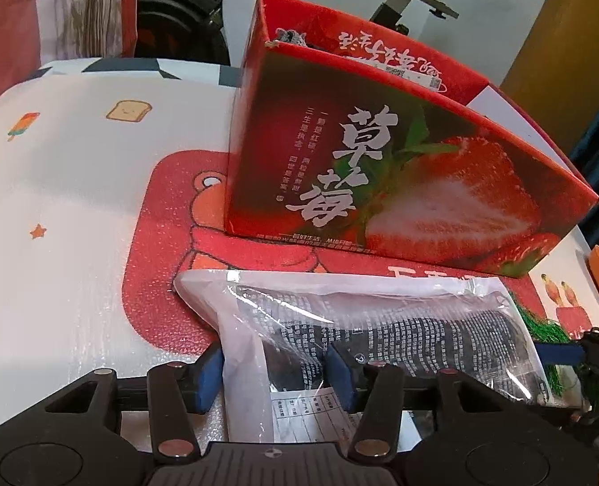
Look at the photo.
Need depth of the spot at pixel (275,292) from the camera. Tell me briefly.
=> About 169 mm from the camera.
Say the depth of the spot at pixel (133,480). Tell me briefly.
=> Its depth is about 43 mm.
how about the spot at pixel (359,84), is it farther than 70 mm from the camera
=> yep
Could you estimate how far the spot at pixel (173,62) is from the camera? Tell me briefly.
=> About 407 mm.
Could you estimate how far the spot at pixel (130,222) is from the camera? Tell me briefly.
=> About 203 mm from the camera.
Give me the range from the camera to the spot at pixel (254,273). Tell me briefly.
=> Somewhere near 178 mm.
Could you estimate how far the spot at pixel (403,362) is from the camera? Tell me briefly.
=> Somewhere near 166 mm.
